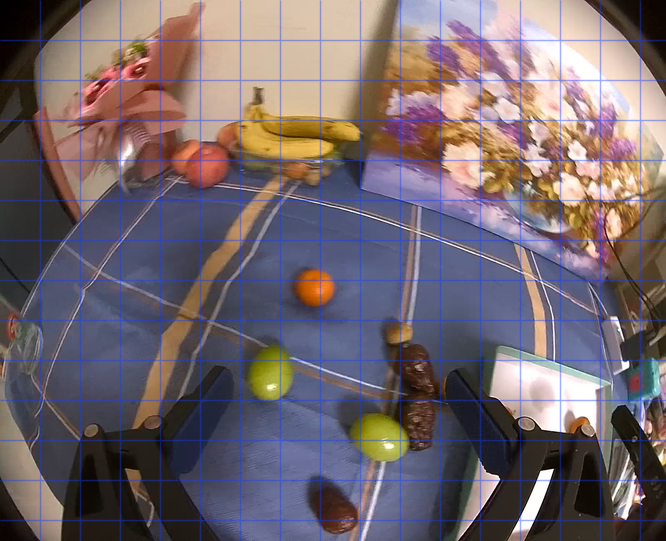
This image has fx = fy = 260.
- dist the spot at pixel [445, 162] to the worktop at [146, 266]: 450 millimeters
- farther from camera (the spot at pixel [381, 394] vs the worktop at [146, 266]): the worktop at [146, 266]
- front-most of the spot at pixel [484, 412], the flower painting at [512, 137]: the spot at pixel [484, 412]
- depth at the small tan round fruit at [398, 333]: 244 millimeters
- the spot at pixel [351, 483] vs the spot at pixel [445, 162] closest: the spot at pixel [351, 483]
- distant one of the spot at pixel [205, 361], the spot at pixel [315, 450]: the spot at pixel [205, 361]
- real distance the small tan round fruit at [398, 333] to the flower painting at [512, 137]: 336 millimeters
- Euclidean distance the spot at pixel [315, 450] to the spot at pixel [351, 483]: 45 millimeters
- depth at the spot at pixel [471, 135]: 281 millimeters
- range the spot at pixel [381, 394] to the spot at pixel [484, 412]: 164 millimeters
